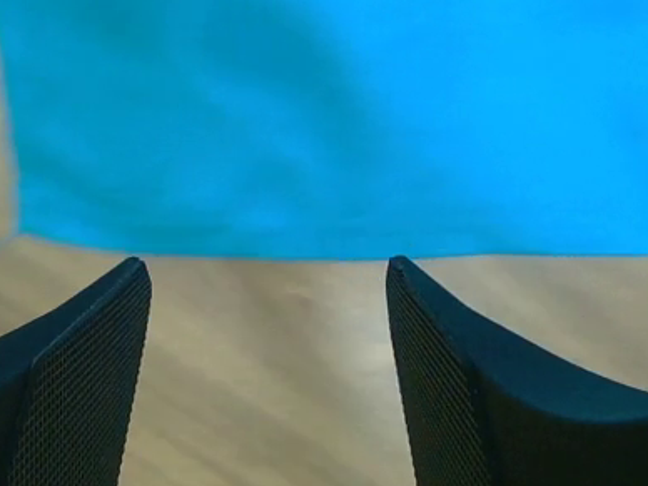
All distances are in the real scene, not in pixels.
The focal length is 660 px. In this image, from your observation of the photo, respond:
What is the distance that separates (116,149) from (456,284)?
131 mm

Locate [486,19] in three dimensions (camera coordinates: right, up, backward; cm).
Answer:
(5.4, 7.4, -21.5)

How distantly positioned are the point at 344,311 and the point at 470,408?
16.2 centimetres

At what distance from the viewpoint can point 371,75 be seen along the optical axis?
0.713 ft

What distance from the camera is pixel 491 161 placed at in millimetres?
230

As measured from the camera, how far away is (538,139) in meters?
0.229

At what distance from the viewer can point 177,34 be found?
0.208 meters

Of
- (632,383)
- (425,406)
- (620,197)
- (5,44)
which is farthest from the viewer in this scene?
(632,383)

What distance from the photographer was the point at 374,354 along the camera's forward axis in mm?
252

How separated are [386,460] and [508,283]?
0.279 feet

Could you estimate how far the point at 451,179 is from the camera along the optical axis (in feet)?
0.758

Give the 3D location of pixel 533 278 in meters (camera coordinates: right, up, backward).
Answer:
(0.077, -0.012, -0.247)

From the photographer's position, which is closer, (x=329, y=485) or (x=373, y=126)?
(x=373, y=126)

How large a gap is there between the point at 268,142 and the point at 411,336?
4.61 inches

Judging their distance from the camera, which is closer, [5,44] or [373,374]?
[5,44]

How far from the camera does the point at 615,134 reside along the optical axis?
0.231 m

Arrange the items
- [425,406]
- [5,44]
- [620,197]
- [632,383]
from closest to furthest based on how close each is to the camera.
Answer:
[425,406] → [5,44] → [620,197] → [632,383]

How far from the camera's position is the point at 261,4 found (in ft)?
0.677

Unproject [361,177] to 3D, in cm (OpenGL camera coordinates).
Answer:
(1.3, 2.3, -22.8)

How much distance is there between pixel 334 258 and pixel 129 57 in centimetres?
9.9

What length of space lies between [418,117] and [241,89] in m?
0.061

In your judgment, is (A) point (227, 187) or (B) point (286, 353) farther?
(B) point (286, 353)

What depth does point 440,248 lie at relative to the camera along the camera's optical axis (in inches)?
9.39
